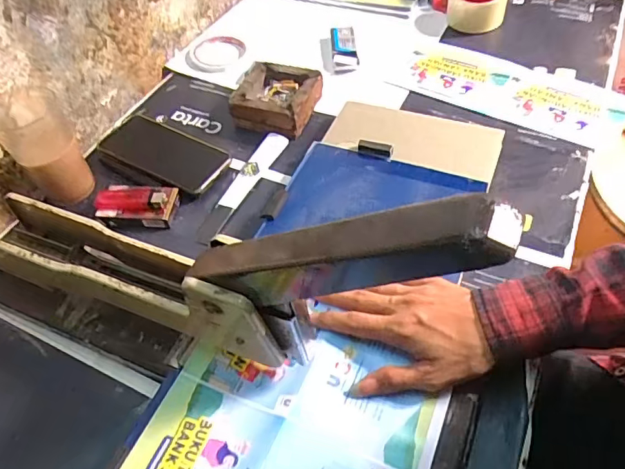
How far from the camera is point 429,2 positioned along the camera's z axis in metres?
0.81

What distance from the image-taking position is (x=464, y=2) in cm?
74.0

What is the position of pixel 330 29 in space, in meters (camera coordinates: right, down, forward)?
(0.028, -0.327, 0.771)

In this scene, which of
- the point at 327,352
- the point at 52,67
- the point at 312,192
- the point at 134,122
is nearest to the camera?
the point at 327,352

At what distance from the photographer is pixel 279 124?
2.034 ft

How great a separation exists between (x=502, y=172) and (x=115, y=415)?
487mm

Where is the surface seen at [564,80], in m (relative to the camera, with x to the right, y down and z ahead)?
(0.348, -0.212, 0.665)

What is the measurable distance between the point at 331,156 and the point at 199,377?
0.958 feet

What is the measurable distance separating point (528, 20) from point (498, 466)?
2.229 ft

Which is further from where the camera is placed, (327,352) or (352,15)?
(352,15)

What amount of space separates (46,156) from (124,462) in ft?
1.15

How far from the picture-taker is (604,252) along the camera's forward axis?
37.6 centimetres

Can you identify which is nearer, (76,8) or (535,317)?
(535,317)

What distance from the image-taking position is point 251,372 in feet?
1.37

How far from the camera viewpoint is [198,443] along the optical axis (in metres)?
0.39

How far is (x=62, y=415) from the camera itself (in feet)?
1.45

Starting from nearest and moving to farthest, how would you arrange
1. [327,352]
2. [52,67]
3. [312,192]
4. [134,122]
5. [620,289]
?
[620,289], [327,352], [312,192], [52,67], [134,122]

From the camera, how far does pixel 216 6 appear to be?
2.687ft

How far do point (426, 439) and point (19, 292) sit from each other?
0.42 m

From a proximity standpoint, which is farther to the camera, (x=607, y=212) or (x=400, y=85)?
(x=607, y=212)

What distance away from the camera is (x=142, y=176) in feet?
1.99

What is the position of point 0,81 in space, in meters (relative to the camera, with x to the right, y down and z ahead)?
(-0.349, -0.171, 0.540)

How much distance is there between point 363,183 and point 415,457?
28.7cm
